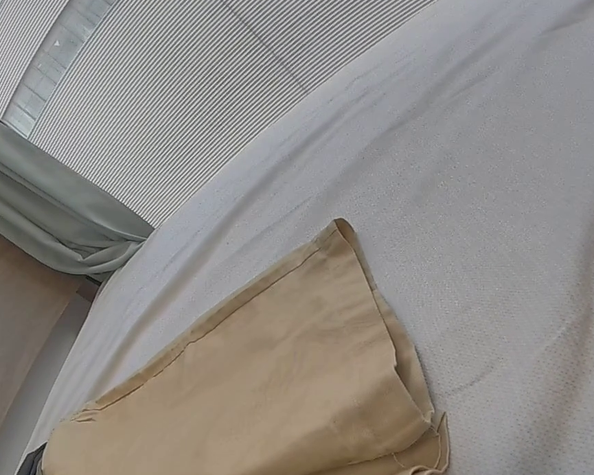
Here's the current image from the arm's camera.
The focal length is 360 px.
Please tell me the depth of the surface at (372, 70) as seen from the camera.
About 70.1 centimetres.
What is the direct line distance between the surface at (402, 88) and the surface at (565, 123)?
About 29.9 centimetres.
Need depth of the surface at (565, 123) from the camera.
About 22.1 centimetres.
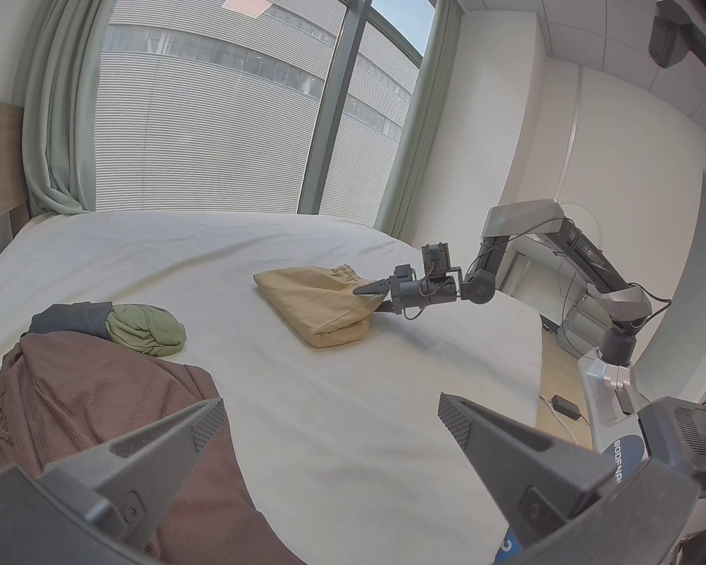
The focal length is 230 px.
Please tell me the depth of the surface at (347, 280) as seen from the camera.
About 55.3 centimetres.
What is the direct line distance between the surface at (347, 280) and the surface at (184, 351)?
About 37.8 centimetres.
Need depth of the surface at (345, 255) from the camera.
About 90.5 centimetres.
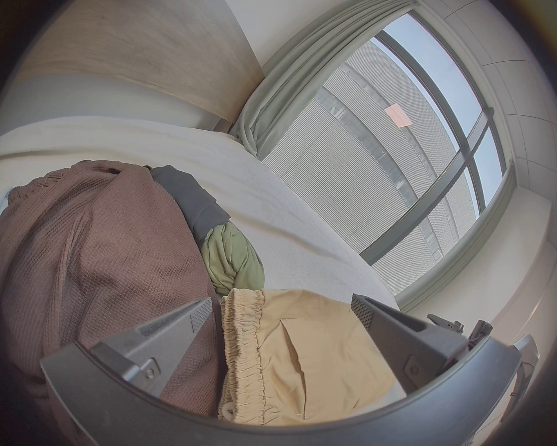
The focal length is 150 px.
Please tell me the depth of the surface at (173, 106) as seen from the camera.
About 45.4 centimetres.
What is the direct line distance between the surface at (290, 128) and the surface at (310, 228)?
About 79.1 centimetres.
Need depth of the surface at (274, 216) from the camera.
About 47.3 centimetres.
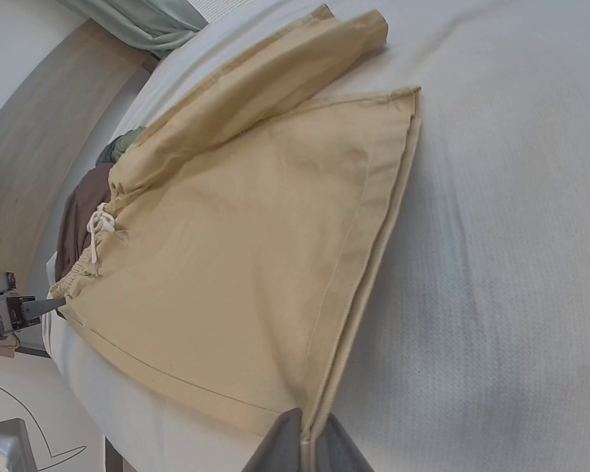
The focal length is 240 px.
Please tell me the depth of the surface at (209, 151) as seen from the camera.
About 27.0 centimetres.
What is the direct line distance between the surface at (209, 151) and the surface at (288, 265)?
About 19.2 centimetres.
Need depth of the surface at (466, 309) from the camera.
About 9.7 centimetres.
